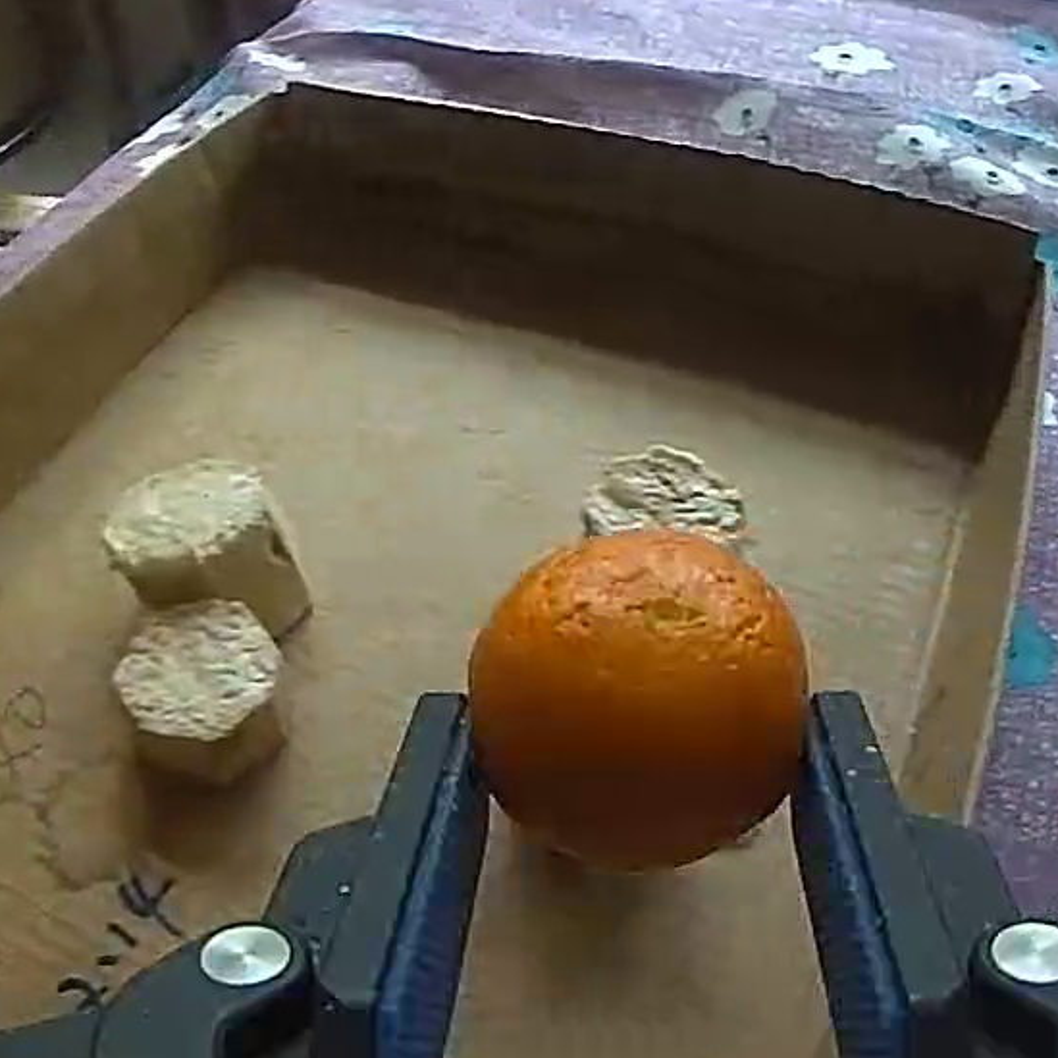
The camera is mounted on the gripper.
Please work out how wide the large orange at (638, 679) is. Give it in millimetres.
32
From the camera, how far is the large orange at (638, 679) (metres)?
0.105
